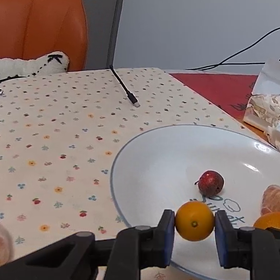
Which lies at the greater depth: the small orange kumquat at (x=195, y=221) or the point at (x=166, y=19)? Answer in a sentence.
Checking the small orange kumquat at (x=195, y=221) against the point at (x=166, y=19), the farther from the camera turns out to be the point at (x=166, y=19).
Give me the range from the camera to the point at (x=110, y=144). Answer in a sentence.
The photo places the point at (x=110, y=144) at a depth of 32.1cm.
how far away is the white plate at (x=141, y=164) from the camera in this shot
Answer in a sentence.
The estimated depth of the white plate at (x=141, y=164) from the camera is 25.3cm.
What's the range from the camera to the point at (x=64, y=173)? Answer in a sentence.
In this image, the depth of the point at (x=64, y=173) is roughly 26.4cm.
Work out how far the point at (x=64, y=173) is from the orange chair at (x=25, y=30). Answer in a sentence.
Measured point to point, the point at (x=64, y=173) and the orange chair at (x=25, y=30) are 73.9cm apart.
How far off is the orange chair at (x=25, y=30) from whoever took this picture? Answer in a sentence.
The photo places the orange chair at (x=25, y=30) at a depth of 80.0cm.
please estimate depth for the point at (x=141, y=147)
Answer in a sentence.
Judging by eye, the point at (x=141, y=147) is 26.2cm from the camera.
